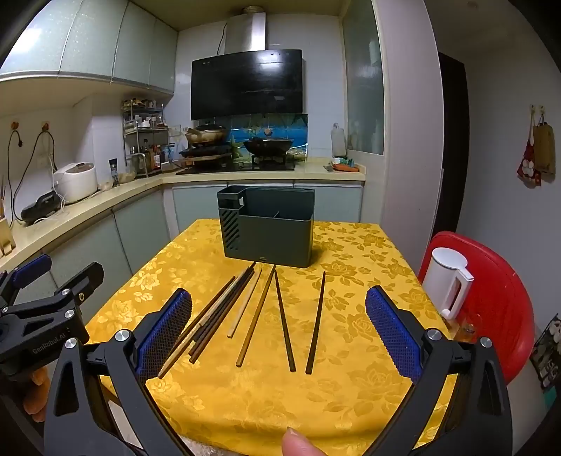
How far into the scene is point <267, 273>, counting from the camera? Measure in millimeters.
462
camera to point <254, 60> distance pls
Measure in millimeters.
1201
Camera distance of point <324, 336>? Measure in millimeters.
297
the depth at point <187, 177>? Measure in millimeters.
1153
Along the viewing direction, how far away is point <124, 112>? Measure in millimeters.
1069
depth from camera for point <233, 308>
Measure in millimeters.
359
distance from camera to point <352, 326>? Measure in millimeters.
310
